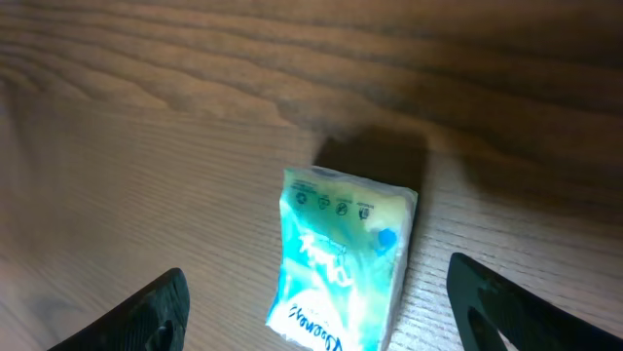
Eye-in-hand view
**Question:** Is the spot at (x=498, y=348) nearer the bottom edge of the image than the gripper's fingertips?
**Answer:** Yes.

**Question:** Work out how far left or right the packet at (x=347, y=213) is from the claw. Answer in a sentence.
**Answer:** The arm's lateral step to align the jaws with the packet is 1.4 cm to the right.

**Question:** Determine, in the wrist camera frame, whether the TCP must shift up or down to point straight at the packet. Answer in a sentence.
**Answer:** For the fingers to point right at the packet, the wrist-cam view says move up.

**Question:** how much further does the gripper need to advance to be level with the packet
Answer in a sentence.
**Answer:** The axial distance from the jaws to the packet is 2.5 cm.

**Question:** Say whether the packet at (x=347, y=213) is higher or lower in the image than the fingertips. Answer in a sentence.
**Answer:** The packet at (x=347, y=213) is higher in the image.

